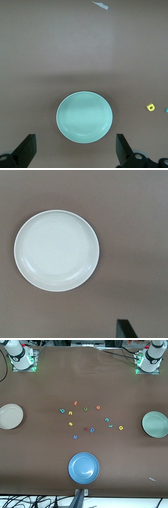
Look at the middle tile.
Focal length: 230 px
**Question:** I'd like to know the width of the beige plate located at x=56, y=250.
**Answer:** 20.2 cm

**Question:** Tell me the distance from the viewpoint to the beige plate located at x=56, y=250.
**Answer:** 56.3 cm

